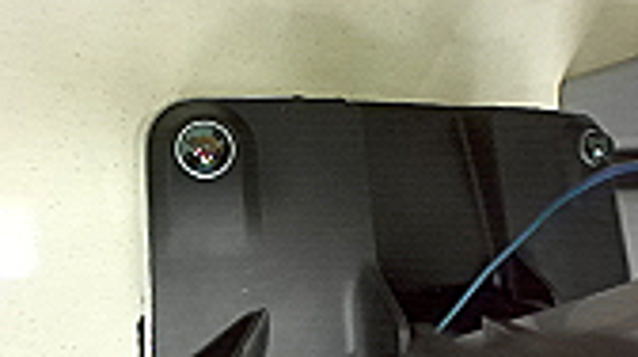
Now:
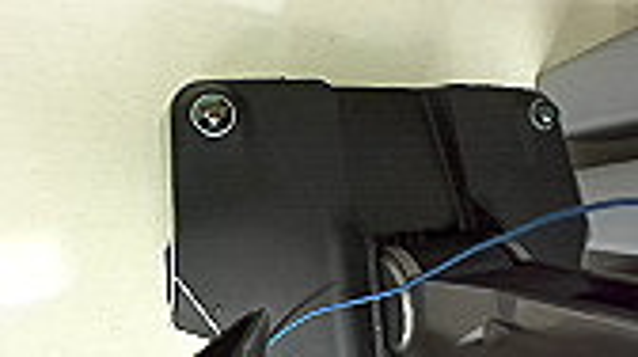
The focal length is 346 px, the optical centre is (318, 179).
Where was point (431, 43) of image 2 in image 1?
[453, 40]
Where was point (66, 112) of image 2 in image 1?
[15, 107]
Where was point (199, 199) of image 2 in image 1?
[182, 259]
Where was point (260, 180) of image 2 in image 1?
[263, 232]
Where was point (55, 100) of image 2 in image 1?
[0, 92]
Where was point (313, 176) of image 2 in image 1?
[330, 227]
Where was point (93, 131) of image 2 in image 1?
[50, 132]
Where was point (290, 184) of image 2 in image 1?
[301, 237]
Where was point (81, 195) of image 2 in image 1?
[36, 212]
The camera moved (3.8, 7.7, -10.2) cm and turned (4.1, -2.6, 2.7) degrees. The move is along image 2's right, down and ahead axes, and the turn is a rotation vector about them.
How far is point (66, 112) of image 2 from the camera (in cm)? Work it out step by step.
Same point in image 1: (15, 107)
Lens distortion: small
Without the rotation = (15, 107) rotated by (-4.1, 2.6, -2.7) degrees = (42, 148)
Parallax in y = 148 - 112 = 36 px
Pixels from centre = 148 - 179 = -31 px
Depth = (focal length * move down - pixels from centre * move ahead) / parallax = (346 * 7.7 - (-31) * (-10.2)) / 36 = (2664.2 - 316.2) / 36 = 2348 / 36 = 65.2 cm
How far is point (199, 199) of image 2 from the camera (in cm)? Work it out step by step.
Same point in image 1: (182, 259)
Lens distortion: small
Without the rotation = (182, 259) rotated by (-4.1, 2.6, -2.7) degrees = (202, 290)
Parallax in y = 290 - 199 = 91 px
Pixels from centre = 290 - 179 = 111 px
Depth = (focal length * move down - pixels from centre * move ahead) / parallax = (346 * 7.7 - 111 * (-10.2)) / 91 = (2664.2 - (-1132.2)) / 91 = 3796.4 / 91 = 41.7 cm
